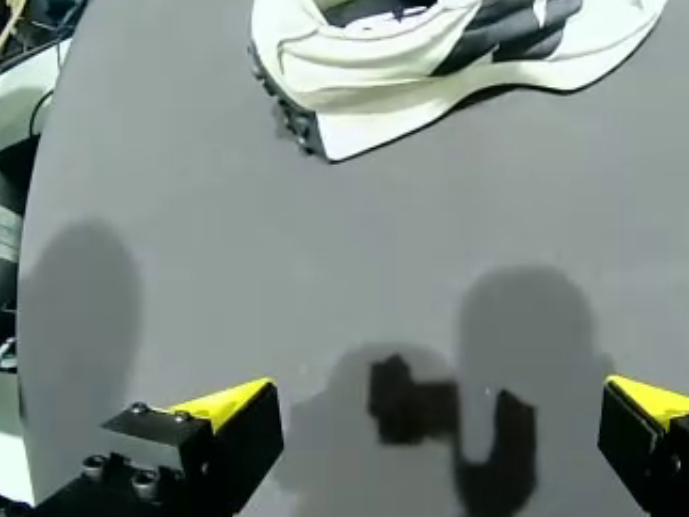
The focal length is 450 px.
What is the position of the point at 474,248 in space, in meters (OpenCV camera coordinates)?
(0.070, -0.005, 0.239)

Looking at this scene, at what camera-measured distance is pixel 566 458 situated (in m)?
0.202

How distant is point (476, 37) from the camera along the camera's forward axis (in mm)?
198

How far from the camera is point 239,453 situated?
0.296ft

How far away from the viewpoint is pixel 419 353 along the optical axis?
23.3 cm

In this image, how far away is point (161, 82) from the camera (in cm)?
31.9

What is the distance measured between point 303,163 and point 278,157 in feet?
0.060

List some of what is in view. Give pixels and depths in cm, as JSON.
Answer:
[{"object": "white shoe", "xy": [455, 11], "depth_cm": 18.5}]

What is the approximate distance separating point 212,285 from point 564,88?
248mm

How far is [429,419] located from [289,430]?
0.254ft

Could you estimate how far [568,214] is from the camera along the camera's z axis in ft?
0.758

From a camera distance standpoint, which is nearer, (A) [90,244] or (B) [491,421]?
(B) [491,421]

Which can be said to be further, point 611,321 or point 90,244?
point 90,244

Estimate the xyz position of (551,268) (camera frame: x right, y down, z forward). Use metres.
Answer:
(0.111, 0.006, 0.227)

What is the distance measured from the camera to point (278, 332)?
253 millimetres

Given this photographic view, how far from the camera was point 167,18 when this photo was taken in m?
0.339

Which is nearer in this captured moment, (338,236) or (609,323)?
(609,323)

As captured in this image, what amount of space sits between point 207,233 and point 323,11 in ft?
0.495
